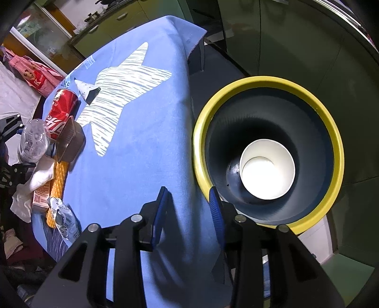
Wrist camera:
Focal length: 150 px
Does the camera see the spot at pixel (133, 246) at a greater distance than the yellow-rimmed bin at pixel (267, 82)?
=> no
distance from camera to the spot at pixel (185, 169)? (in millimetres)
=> about 149mm
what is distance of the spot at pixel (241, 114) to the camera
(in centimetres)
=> about 23.7cm
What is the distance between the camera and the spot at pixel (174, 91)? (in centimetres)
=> about 17.4cm
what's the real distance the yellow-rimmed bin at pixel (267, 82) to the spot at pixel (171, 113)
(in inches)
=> about 6.6in
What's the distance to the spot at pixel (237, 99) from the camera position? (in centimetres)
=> about 21.8cm
